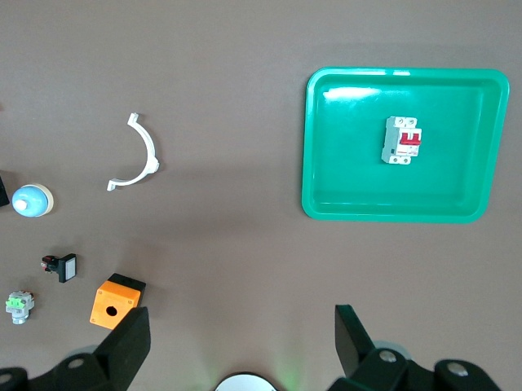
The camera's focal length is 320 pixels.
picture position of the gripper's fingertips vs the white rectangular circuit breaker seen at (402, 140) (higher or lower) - lower
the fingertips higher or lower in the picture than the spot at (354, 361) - higher
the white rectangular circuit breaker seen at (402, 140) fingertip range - 428 millimeters
